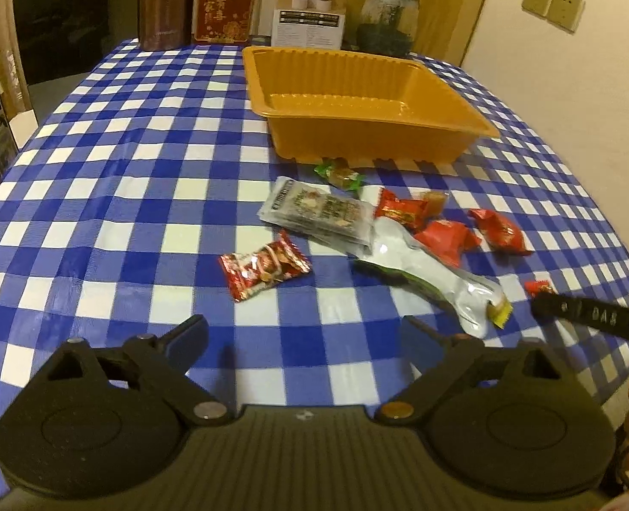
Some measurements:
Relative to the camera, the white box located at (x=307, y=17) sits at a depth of 18 inches.
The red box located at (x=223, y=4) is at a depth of 17 inches.
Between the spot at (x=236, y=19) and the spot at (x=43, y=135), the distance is 16 inches.
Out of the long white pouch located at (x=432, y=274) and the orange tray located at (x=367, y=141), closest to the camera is the long white pouch.
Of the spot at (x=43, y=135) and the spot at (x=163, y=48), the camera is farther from the spot at (x=163, y=48).
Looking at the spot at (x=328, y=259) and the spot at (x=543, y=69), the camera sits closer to the spot at (x=328, y=259).
